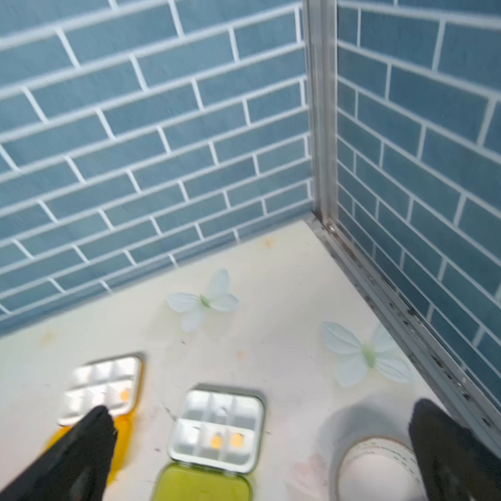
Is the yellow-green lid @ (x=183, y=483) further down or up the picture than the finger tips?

down

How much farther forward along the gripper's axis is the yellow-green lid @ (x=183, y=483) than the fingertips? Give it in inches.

4.3

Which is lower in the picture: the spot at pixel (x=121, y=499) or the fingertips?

the spot at pixel (x=121, y=499)

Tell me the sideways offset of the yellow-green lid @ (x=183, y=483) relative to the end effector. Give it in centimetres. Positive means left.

7.3

